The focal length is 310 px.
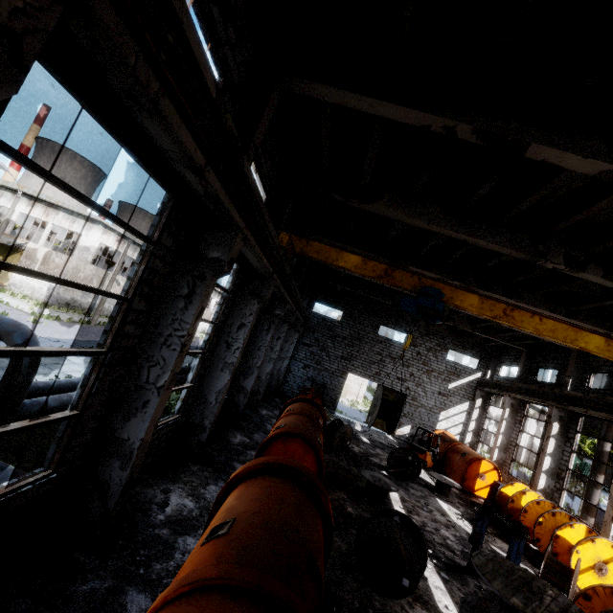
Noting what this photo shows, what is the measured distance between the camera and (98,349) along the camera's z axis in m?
5.09

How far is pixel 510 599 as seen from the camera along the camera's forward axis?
4016 mm

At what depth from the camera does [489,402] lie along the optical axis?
2588 centimetres

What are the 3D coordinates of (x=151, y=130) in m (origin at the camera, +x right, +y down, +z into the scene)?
(-1.85, -2.10, 3.66)

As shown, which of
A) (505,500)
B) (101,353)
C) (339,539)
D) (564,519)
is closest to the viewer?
(101,353)

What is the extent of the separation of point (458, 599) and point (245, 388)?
10.2 m

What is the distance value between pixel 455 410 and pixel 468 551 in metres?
17.5

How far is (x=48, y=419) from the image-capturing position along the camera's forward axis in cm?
452

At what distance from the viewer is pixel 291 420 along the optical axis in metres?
10.9

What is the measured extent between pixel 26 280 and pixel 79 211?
887 cm

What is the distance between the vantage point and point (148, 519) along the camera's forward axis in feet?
21.9

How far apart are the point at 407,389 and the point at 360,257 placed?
19.1 meters

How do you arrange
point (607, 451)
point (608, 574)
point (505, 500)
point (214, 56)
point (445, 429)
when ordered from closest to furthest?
point (214, 56)
point (608, 574)
point (505, 500)
point (607, 451)
point (445, 429)

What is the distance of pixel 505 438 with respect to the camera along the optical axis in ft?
71.8

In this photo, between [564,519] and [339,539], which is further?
[564,519]

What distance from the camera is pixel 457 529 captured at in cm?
1229

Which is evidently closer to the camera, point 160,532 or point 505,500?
point 160,532

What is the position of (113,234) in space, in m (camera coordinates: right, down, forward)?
(-21.33, -7.99, 33.88)

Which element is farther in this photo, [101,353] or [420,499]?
[420,499]

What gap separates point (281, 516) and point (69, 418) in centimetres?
369

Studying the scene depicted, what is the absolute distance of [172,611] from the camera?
9.73 feet

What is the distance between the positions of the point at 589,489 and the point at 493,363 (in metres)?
11.7

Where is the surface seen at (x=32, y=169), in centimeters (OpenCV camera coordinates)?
(-283, -142, 316)
